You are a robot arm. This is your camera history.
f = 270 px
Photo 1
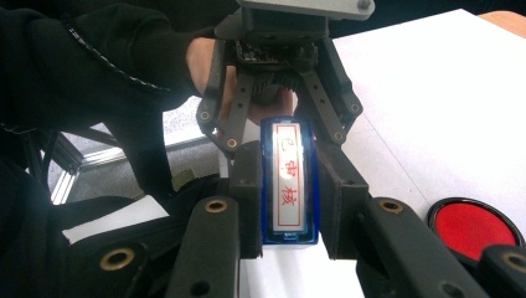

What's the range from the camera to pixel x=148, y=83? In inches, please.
10.5 inches
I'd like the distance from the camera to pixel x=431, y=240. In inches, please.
2.3 inches
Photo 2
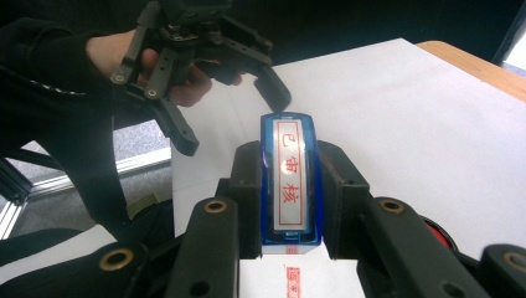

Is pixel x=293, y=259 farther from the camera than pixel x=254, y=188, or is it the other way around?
pixel x=293, y=259
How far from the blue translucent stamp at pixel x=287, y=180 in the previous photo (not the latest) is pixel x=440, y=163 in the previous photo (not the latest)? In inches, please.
10.9 inches
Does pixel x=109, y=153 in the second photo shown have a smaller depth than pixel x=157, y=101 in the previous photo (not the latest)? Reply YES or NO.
NO
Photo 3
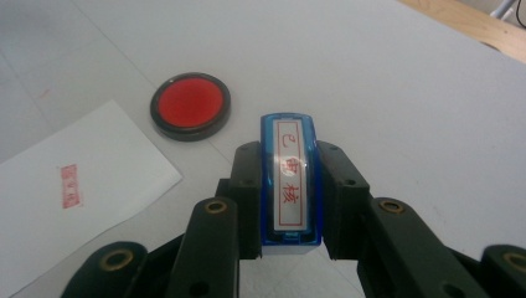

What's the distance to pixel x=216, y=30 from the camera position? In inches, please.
11.9 inches
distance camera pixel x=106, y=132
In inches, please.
9.1 inches
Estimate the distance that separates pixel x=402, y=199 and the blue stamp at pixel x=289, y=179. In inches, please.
6.2 inches
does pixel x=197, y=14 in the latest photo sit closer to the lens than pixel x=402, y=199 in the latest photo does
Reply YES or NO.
NO
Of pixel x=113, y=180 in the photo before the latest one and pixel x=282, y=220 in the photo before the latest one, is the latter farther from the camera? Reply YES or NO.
NO
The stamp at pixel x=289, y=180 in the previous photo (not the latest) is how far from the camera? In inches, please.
3.4 inches
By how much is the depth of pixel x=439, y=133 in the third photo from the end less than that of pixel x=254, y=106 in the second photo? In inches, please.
4.6 inches
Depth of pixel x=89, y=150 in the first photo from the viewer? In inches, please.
56.4 inches
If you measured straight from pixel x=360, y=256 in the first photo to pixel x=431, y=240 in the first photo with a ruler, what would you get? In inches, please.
0.8 inches
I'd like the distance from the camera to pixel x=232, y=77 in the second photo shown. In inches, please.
10.1 inches
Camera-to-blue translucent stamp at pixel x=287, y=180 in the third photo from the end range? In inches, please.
3.3 inches
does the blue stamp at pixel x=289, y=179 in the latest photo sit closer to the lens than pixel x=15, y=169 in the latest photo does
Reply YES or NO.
YES
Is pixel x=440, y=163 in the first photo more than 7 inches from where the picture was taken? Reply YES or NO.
YES
